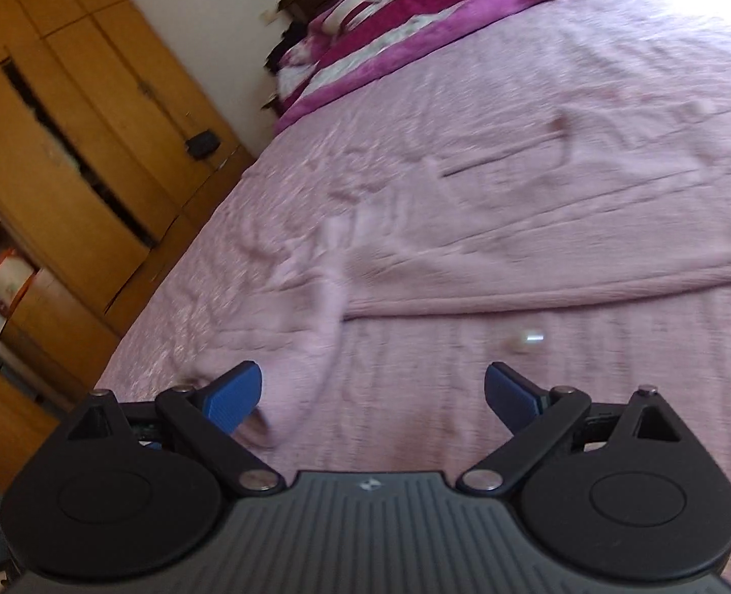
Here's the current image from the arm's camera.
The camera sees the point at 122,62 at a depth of 169.9cm.
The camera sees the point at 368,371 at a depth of 23.9cm.
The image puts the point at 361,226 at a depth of 37.3cm.
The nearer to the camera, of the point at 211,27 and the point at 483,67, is the point at 483,67.
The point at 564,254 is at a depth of 20.3cm.
